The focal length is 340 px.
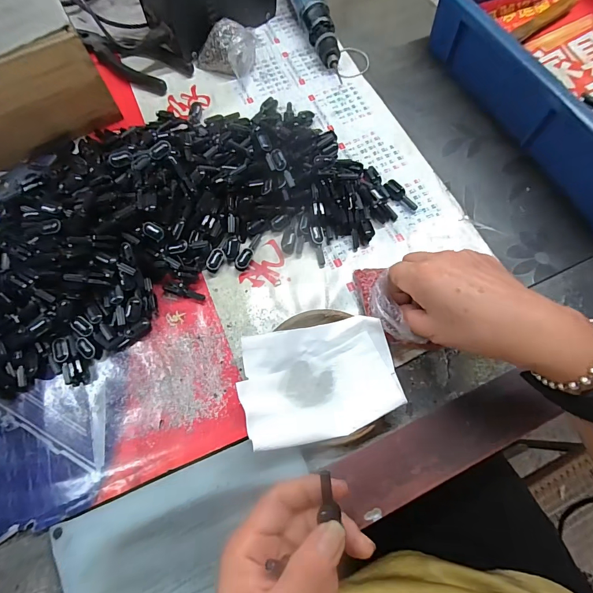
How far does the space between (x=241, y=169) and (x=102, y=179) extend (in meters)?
0.13

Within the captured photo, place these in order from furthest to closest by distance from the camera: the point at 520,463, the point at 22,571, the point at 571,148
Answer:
the point at 520,463, the point at 571,148, the point at 22,571

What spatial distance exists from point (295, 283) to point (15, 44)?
13.39 inches

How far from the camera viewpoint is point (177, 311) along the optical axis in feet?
1.09

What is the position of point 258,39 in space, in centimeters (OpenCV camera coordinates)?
(-5.2, -34.6, 46.2)

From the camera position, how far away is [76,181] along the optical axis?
33.0 cm

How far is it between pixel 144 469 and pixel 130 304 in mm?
143

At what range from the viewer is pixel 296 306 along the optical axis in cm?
33.1

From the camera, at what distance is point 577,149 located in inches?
13.10

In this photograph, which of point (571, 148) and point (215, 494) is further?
point (571, 148)

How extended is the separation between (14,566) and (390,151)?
20.26 inches

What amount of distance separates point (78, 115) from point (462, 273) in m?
0.43

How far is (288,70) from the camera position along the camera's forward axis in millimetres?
444

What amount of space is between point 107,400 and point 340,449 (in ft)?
0.68

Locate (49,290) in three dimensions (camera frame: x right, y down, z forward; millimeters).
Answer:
(-228, -6, 311)

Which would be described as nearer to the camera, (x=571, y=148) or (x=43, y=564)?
(x=43, y=564)

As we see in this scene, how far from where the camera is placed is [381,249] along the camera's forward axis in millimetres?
353

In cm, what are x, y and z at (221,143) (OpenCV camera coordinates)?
(-8.1, -16.4, 36.6)

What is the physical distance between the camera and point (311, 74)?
0.44 meters

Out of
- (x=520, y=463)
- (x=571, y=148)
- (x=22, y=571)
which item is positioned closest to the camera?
(x=22, y=571)

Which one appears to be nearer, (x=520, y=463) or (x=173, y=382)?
(x=173, y=382)

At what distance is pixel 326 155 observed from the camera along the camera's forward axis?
365mm

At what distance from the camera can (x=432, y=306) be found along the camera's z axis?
0.26 m
